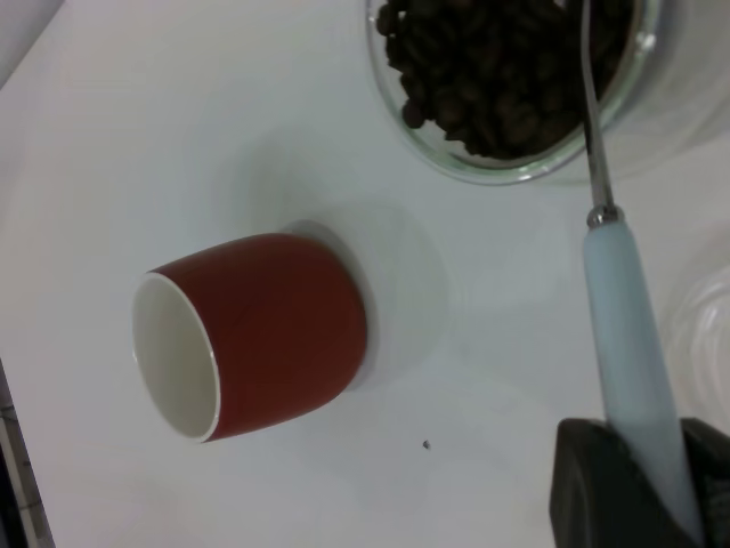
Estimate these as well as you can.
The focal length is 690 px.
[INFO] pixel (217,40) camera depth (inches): 15.0
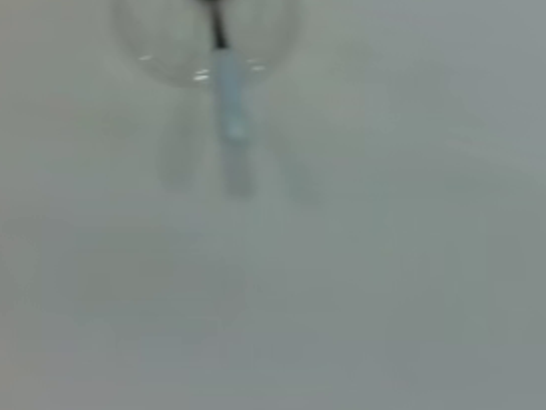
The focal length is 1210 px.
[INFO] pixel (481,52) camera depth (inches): 22.4
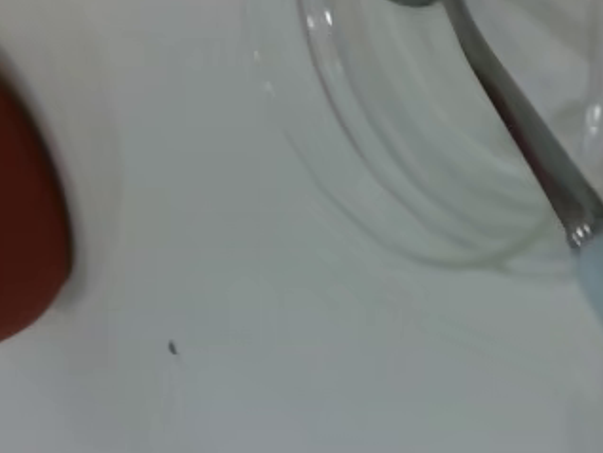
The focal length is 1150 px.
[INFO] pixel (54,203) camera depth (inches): 13.3
